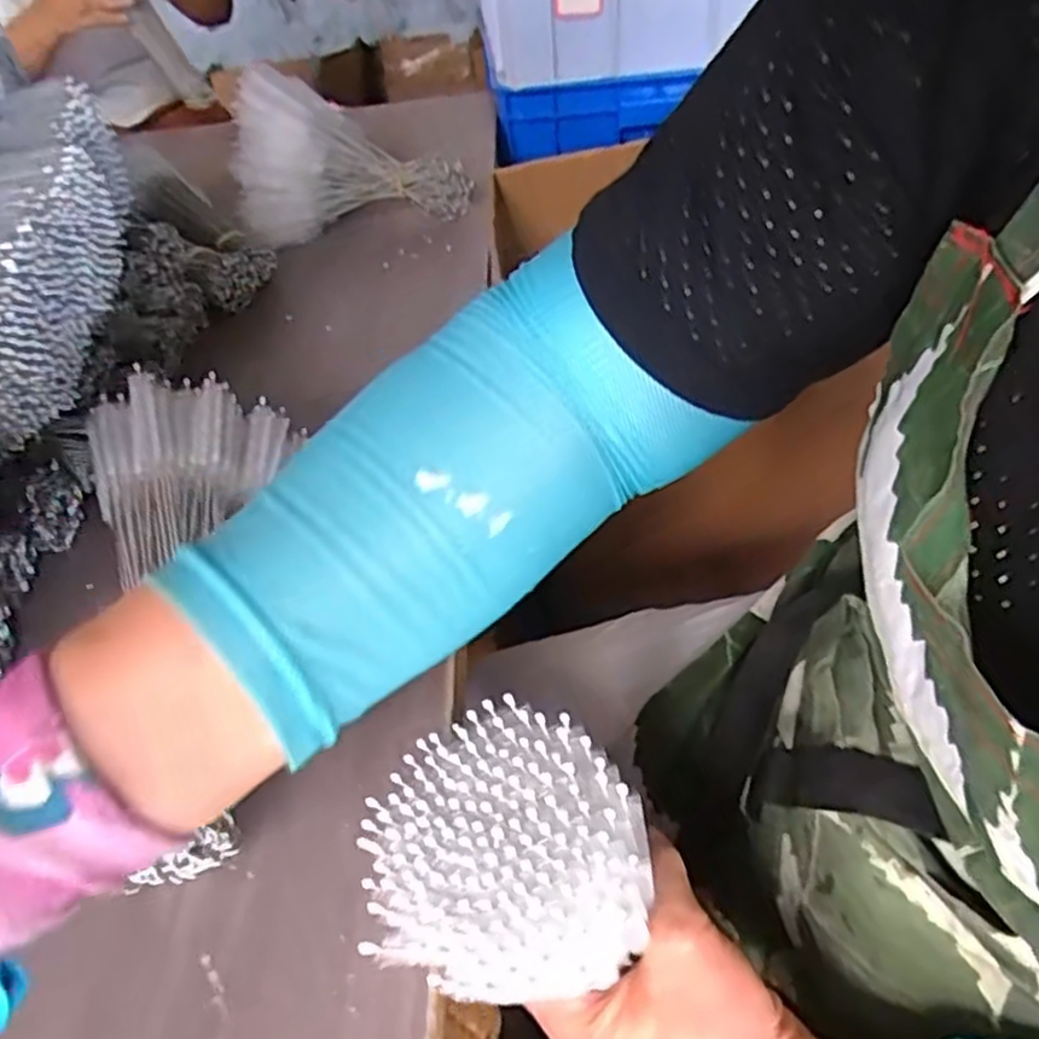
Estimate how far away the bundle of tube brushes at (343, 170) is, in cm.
77.6
